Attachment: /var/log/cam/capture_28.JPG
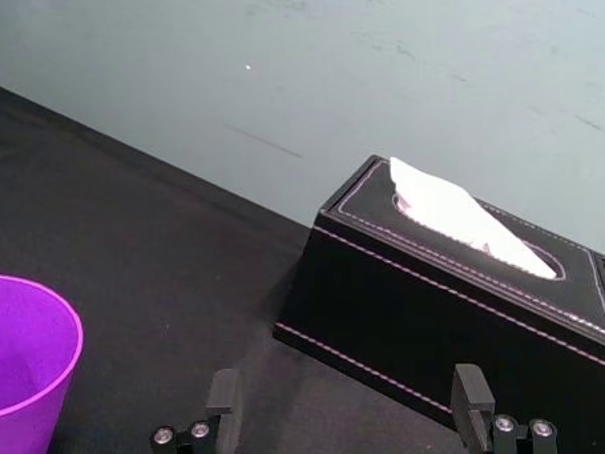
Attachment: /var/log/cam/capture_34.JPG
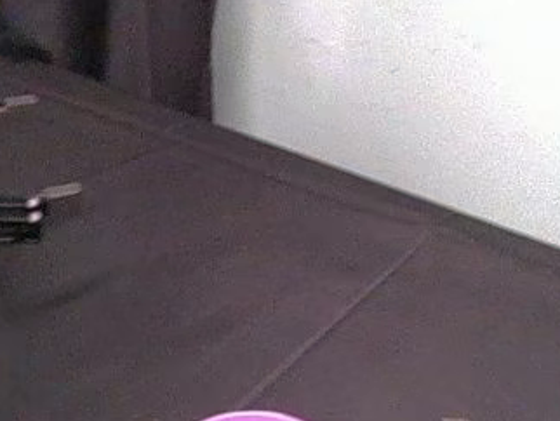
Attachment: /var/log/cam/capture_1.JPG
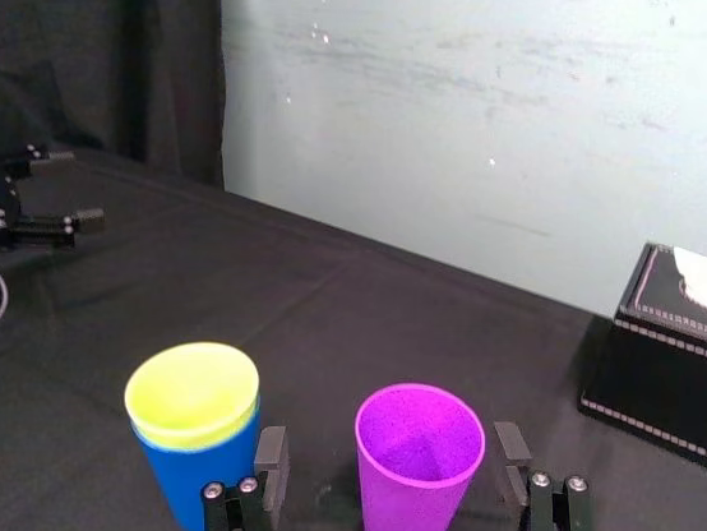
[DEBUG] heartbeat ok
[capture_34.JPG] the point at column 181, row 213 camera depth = 0.542 m.
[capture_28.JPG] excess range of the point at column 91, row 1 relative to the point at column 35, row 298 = 0.557 m.
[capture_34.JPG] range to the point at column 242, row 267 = 0.482 m.
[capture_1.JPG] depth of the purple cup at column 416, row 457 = 0.288 m.
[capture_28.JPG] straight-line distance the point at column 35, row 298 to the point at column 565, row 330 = 0.242 m.
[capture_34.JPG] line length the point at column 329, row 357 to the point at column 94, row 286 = 0.168 m.
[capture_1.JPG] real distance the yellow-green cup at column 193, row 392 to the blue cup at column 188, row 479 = 0.053 m.
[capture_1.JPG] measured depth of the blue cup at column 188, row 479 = 0.238 m.
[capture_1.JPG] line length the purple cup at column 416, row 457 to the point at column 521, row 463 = 0.140 m.
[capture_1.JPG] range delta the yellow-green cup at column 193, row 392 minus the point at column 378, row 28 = -0.505 m.
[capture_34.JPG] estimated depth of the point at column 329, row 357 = 0.404 m.
